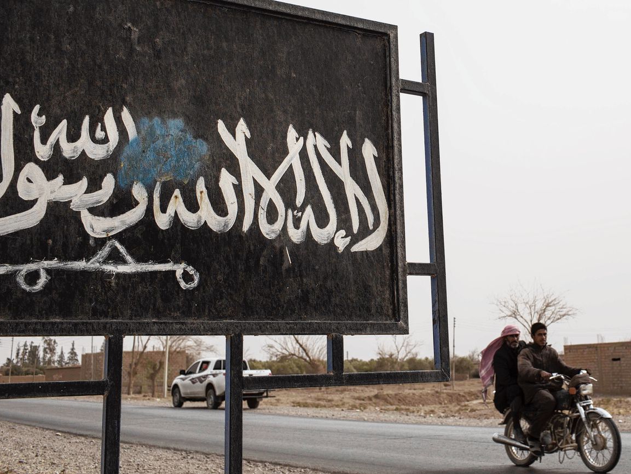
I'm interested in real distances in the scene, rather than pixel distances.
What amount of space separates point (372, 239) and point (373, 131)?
66cm

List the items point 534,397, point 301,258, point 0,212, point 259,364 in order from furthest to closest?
point 259,364 > point 534,397 > point 301,258 > point 0,212

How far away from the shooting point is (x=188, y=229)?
11.9 feet

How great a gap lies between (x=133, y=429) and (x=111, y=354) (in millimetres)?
12357

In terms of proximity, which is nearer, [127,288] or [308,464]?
[127,288]

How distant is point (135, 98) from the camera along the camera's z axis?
362 cm

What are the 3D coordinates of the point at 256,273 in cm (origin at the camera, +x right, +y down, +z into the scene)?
(-31, 19, 377)

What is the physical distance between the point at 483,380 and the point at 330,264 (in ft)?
19.2

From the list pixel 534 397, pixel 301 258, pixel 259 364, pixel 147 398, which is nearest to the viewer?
pixel 301 258

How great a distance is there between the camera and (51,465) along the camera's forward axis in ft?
28.3

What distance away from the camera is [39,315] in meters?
3.25

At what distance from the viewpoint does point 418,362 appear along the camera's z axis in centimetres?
6425

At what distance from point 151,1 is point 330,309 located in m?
1.90

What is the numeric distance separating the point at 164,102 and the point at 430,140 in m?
1.67

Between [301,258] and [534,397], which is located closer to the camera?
[301,258]

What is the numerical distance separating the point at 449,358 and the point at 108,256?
77.4 inches

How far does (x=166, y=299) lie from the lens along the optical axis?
3.52 meters

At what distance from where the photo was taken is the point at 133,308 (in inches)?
136

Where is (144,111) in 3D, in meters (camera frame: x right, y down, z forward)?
(-0.87, -0.64, 3.64)

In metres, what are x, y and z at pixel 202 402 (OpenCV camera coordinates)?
(-5.02, 7.36, 31.83)

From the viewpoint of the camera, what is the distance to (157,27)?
375 centimetres

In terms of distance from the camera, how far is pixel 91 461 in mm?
9315
